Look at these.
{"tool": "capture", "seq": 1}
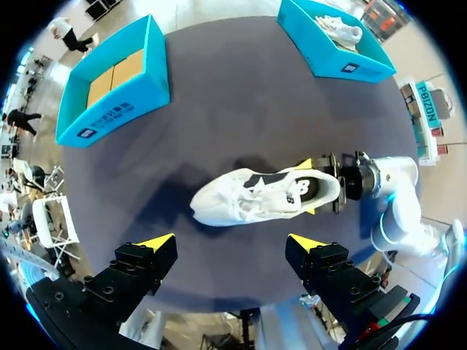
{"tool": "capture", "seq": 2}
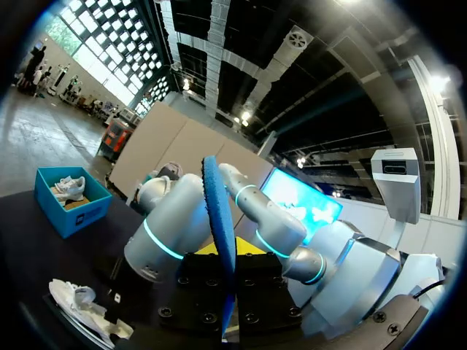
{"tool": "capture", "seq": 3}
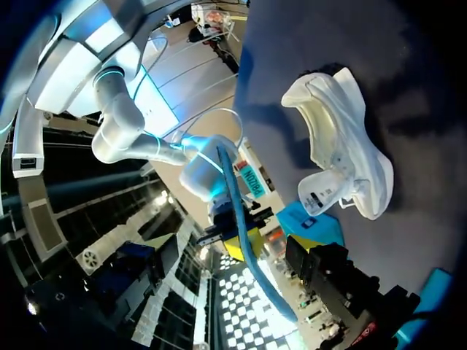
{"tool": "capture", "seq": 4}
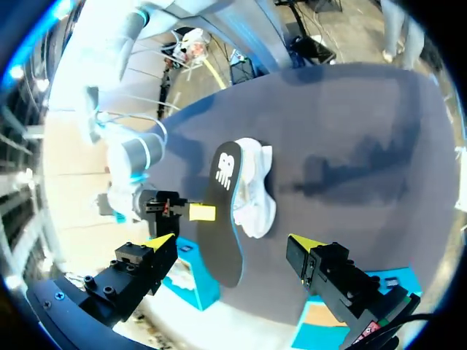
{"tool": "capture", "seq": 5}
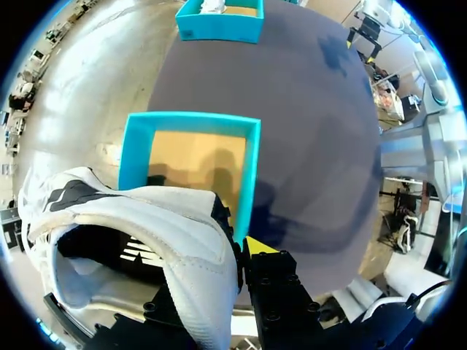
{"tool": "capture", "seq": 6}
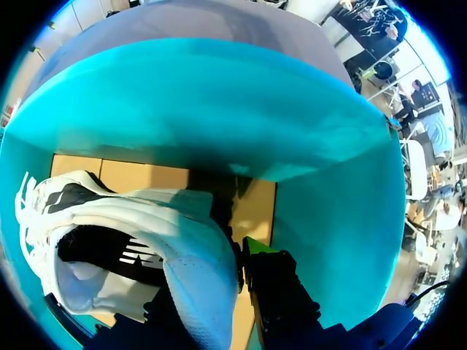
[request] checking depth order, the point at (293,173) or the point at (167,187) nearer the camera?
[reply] point at (293,173)
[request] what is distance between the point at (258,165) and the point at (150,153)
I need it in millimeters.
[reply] 86
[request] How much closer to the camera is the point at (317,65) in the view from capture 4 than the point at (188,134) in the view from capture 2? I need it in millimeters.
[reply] 2014
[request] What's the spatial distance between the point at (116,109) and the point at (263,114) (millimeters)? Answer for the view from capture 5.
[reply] 1560
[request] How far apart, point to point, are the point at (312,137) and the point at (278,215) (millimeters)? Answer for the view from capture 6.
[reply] 109
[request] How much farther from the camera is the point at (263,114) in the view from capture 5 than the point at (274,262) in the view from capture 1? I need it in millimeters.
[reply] 81
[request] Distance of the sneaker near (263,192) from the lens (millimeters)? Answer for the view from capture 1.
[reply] 258
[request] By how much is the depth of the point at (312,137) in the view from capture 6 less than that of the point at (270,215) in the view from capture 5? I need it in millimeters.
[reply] 380
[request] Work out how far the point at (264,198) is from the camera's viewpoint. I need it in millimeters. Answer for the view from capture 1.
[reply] 256
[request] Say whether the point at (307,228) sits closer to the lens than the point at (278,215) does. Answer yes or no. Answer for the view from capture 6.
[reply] Yes
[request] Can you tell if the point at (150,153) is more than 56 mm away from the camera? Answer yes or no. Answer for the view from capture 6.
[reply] Yes
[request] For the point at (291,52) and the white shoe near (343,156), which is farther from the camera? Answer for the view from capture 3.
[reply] point at (291,52)
